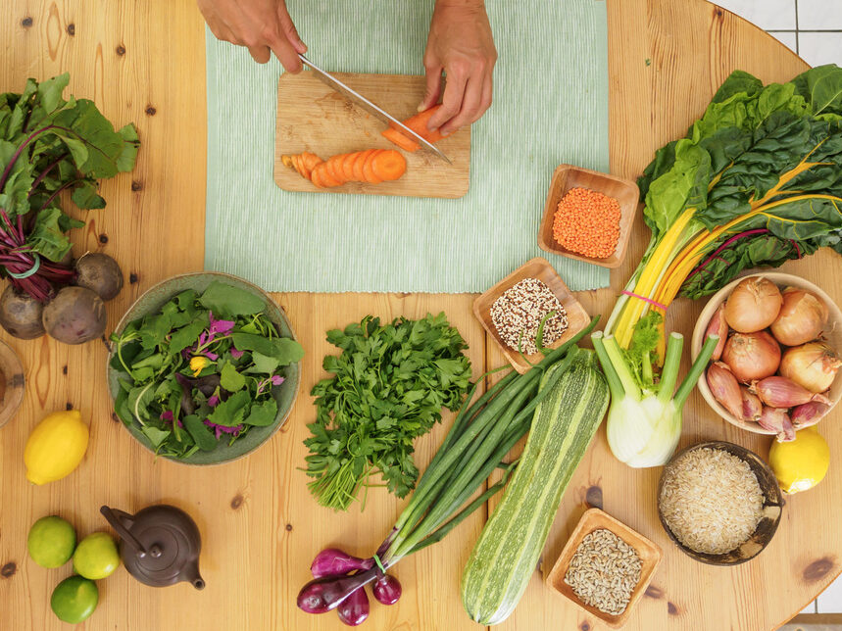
Input: Please report the distance between the lens and the zucchini located at (535, 490). Give it in meters.
Output: 0.851 m
Input: How far is point (309, 297) from me, looking through this camera, in meters?
Output: 0.905 m
Input: What's the depth of the bunch of parsley located at (381, 403) in this frame, in meters?
Output: 0.847 m
Input: Can you tell how far the ceramic bowl of salad greens located at (204, 369) is from the camera, in meters?
Output: 0.814 m
Input: Give an estimate of the distance between the zucchini located at (535, 490) and the ceramic bowl of salad greens located at (204, 369). Give it in meters.
Output: 0.388 m
